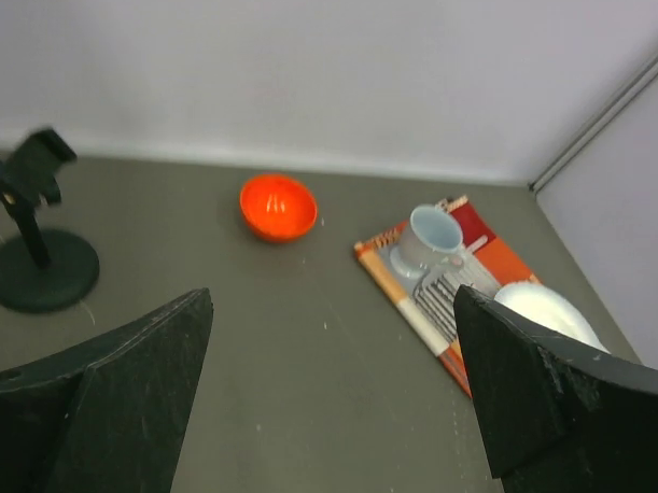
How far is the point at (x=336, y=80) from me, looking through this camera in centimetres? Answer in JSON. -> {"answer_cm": 65.0}
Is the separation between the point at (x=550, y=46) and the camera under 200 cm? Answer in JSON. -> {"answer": true}
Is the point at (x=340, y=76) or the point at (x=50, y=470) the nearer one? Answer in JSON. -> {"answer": "point at (x=50, y=470)"}
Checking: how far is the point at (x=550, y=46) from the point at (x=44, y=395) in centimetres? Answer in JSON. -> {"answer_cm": 83.5}
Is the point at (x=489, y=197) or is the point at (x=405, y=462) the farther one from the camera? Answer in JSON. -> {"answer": "point at (x=489, y=197)"}
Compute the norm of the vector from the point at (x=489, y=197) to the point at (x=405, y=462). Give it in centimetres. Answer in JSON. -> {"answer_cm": 58.8}
